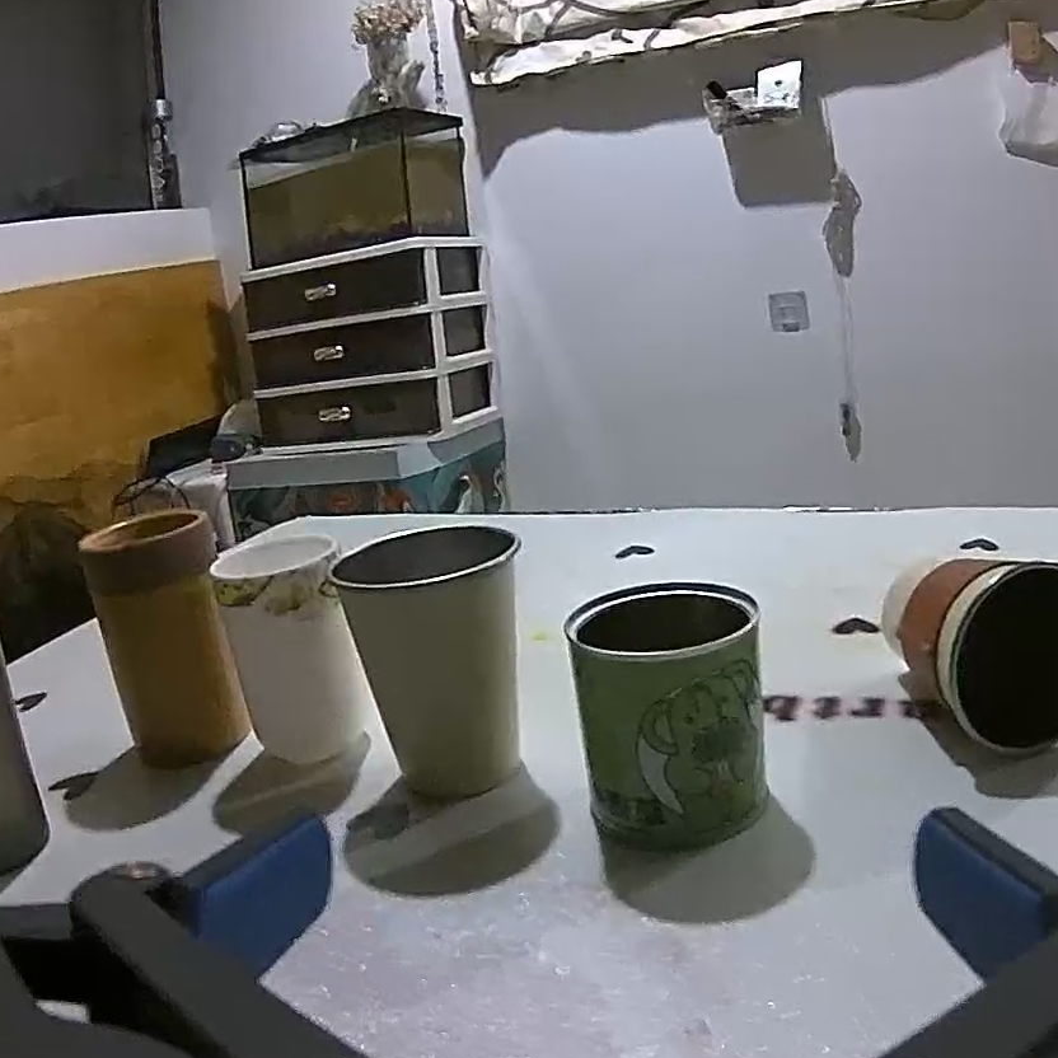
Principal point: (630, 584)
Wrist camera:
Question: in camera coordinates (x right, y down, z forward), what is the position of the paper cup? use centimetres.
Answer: (15.3, 2.8, 37.4)

